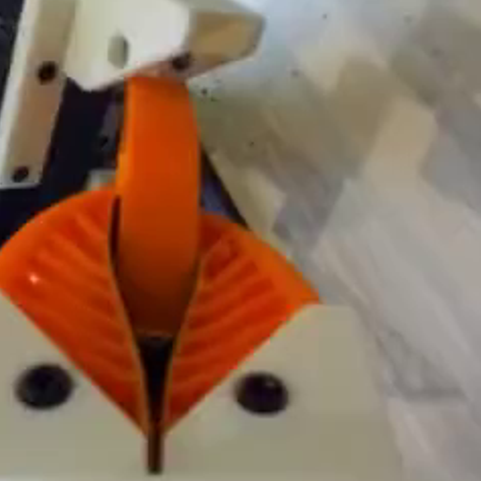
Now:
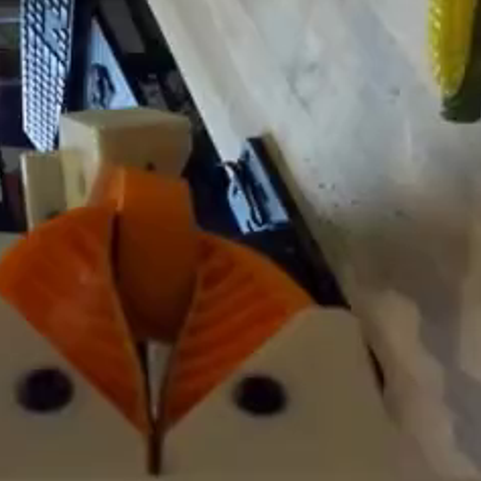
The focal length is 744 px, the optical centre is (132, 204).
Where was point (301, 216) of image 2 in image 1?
hidden
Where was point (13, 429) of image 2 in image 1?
on the gripper
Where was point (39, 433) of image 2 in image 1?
on the gripper
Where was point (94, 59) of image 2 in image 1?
out of view
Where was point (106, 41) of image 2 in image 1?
out of view
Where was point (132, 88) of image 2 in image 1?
out of view
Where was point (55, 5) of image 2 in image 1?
out of view
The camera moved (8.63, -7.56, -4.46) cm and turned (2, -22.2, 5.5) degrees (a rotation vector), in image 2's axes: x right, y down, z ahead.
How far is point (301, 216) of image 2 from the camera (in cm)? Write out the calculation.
Match in image 1: hidden, so can't triangulate
Depth ≈ 48.6 cm
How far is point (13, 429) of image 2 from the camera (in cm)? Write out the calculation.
Match in image 1: it moves with the camera, so can't triangulate
Depth ≈ 12.8 cm
